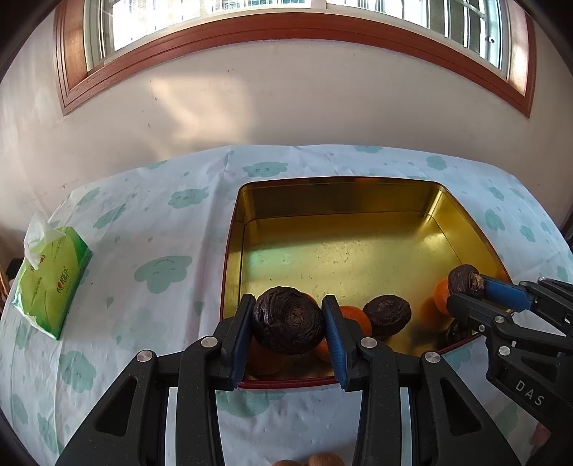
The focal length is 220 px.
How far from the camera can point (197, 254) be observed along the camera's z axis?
21.0 centimetres

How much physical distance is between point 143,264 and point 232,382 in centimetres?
19.9

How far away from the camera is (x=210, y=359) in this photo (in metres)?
0.07

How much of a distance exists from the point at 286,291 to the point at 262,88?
18.24 inches

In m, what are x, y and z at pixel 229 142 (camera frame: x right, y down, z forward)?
(-0.144, -0.244, 0.485)

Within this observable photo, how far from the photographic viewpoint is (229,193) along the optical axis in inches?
11.03

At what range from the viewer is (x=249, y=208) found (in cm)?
22.3

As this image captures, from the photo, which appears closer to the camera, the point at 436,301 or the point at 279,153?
the point at 436,301

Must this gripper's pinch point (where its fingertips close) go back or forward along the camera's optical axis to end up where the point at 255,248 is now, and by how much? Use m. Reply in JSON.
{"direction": "forward", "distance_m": 0.085}

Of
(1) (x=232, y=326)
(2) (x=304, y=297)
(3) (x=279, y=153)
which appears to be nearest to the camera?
(1) (x=232, y=326)

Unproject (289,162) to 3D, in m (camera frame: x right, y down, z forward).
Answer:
(0.001, -0.126, 0.332)

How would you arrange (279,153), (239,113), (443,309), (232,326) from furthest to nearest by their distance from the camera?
(239,113) → (279,153) → (443,309) → (232,326)

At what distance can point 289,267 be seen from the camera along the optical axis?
7.82 inches

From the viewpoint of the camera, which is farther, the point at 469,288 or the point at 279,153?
the point at 279,153

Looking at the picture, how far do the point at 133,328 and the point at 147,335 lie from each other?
0.02 metres

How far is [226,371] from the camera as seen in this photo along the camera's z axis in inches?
2.55

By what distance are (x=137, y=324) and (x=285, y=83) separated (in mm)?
494

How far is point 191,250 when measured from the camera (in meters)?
0.21

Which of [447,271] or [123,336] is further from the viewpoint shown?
[447,271]

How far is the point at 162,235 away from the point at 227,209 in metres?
0.09

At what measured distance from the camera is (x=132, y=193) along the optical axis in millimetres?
303

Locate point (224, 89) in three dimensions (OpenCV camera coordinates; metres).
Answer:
(-0.141, -0.339, 0.389)

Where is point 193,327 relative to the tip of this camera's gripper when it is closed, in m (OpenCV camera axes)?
(-0.076, 0.034, 0.027)

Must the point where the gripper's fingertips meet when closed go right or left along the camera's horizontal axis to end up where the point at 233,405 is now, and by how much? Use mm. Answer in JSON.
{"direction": "left", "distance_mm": 38}

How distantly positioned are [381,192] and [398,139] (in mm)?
369

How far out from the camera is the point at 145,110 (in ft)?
1.28

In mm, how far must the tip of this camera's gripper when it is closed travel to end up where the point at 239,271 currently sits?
72
